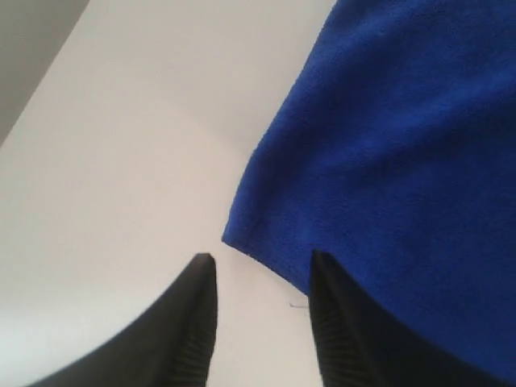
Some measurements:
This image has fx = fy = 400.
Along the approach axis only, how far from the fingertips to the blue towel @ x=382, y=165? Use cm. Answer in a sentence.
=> The approach-axis offset between the TCP and the blue towel @ x=382, y=165 is 8.7 cm.
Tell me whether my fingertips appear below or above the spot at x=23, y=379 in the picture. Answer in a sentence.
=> In the picture, the fingertips are above the spot at x=23, y=379.
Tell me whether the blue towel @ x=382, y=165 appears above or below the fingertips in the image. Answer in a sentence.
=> In the image, the blue towel @ x=382, y=165 is above the fingertips.
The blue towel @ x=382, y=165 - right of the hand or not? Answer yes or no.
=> Yes.
